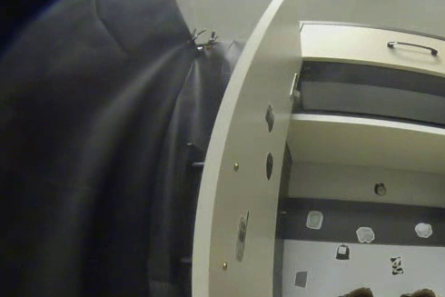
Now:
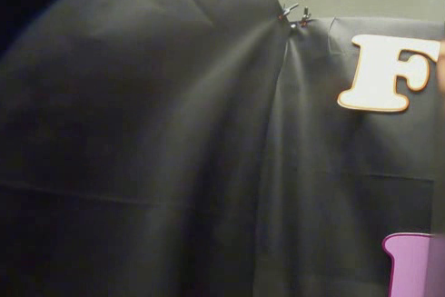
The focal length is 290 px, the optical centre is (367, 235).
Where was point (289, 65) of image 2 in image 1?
[190, 84]
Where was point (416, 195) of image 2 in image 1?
hidden
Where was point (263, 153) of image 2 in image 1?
[160, 157]
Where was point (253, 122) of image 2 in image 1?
[153, 132]
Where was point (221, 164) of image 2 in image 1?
[125, 165]
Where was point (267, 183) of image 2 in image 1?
[161, 180]
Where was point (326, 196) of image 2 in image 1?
hidden
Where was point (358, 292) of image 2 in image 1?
hidden
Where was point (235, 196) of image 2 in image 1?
[134, 189]
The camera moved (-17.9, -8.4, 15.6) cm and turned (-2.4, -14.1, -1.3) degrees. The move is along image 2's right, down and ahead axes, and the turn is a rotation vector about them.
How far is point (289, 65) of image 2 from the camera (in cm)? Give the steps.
In image 1: (190, 84)
Lens distortion: too large to triangulate
Estimated depth ≈ 66.1 cm
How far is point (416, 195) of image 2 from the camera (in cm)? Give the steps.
In image 1: hidden, so can't triangulate
Estimated depth ≈ 65.2 cm
